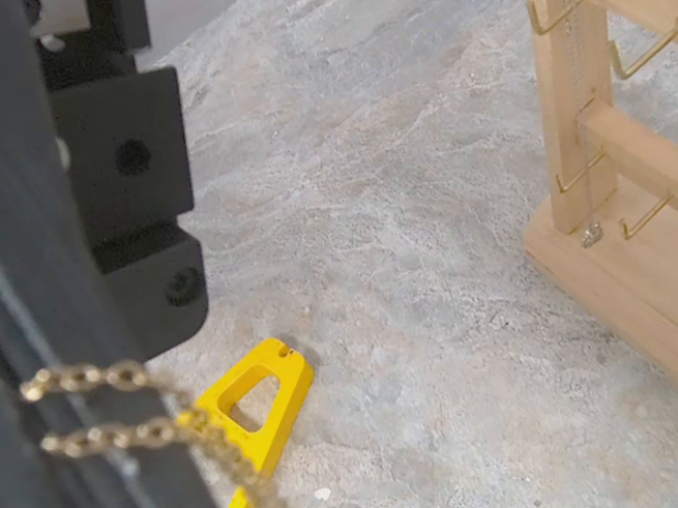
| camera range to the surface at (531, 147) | 0.462 metres |
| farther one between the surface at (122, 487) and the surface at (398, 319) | the surface at (398, 319) |
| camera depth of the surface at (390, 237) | 0.468 metres |
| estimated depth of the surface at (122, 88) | 0.127 metres |
